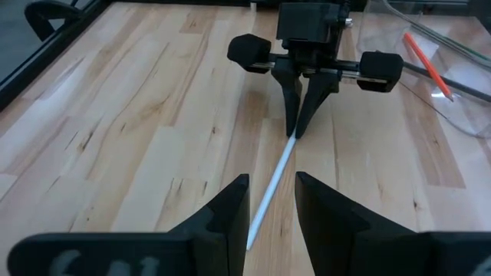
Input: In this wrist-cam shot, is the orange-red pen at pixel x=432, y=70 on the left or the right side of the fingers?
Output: Right for the orange-red pen at pixel x=432, y=70.
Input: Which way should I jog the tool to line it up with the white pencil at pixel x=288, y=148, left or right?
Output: Right for the white pencil at pixel x=288, y=148.
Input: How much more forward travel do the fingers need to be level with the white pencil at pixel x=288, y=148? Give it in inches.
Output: Something like 6.9 in.
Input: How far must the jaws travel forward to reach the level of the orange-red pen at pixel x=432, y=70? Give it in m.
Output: 0.265 m from the fingertips.
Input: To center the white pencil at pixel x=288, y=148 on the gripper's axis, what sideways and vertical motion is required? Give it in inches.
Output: You'd move 1.5 in right and 2.1 in down.
